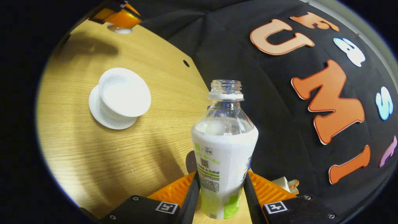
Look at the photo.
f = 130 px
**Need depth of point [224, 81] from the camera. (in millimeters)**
Point [224, 81] sits about 87 mm away.

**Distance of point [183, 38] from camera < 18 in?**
No.

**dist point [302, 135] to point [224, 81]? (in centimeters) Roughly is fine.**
roughly 45 cm

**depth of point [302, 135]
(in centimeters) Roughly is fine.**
Estimated at 33 cm.

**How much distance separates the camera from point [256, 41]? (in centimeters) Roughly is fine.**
It's 44 cm away.

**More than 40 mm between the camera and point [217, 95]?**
Yes.

